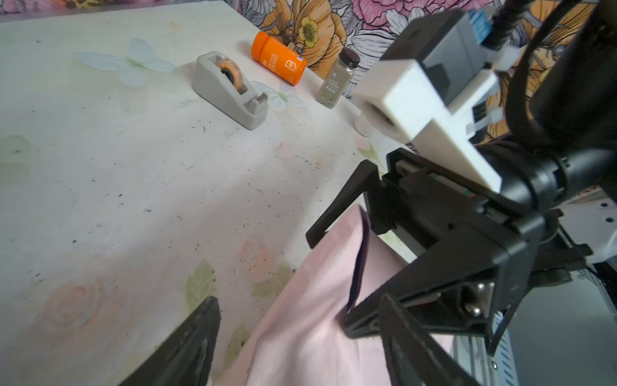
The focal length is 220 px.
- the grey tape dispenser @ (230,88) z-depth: 327 mm.
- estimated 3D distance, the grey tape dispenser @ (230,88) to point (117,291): 267 mm.
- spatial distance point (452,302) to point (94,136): 362 mm.
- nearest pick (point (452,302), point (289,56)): Point (452,302).
